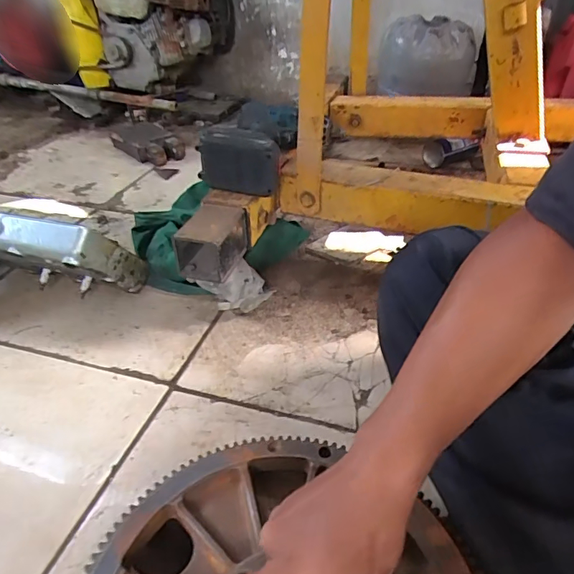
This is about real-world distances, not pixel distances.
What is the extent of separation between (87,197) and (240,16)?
0.705 meters

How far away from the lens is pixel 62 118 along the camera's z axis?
4.564 feet

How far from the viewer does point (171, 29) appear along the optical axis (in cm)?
120.3

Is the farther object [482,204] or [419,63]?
[419,63]

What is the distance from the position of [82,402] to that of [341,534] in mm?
399

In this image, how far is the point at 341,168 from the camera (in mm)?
698

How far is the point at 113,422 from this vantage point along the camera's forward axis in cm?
54.1

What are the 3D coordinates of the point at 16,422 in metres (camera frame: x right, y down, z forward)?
(-0.316, 0.159, 0.536)

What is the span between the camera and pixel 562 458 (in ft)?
1.086

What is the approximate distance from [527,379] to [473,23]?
48.89 inches

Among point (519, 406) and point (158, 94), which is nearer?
point (519, 406)

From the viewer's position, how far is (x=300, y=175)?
0.702 metres

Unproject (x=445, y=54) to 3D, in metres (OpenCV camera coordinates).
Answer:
(0.372, -0.544, 1.074)

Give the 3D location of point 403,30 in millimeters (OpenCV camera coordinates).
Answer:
(275, -605, 1081)

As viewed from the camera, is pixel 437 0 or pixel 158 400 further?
pixel 437 0

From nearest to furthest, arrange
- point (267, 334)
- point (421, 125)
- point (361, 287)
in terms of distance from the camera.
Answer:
point (267, 334)
point (361, 287)
point (421, 125)

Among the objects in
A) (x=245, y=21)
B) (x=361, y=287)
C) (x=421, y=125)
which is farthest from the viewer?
(x=245, y=21)

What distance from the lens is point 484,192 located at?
639 mm

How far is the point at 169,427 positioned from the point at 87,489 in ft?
0.335

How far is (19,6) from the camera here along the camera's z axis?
115.6 centimetres

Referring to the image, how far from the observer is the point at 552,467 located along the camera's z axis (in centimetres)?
33.1

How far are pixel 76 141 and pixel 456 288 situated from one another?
1.242m

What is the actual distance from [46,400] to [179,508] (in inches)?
10.10
